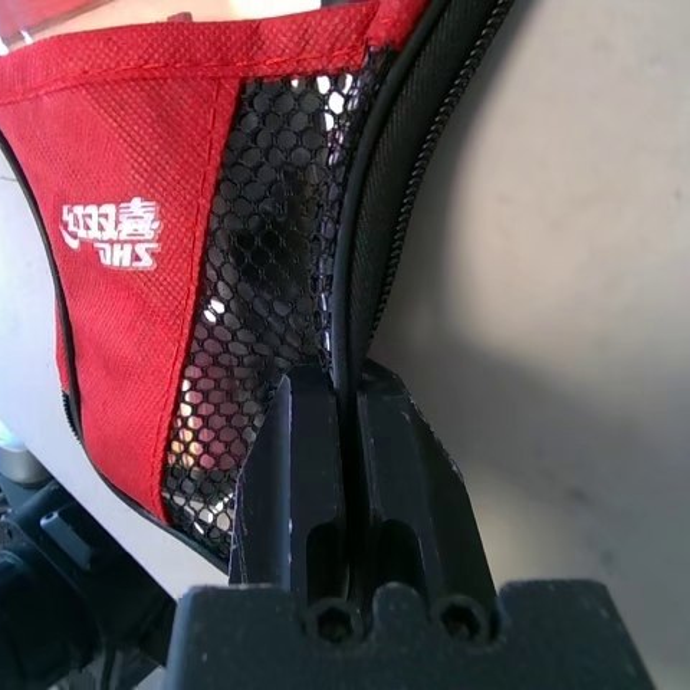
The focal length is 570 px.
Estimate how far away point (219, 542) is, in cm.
15.0
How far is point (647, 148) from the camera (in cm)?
9.1
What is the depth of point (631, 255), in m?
0.095
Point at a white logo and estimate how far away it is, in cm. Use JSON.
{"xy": [121, 230], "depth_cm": 13.7}
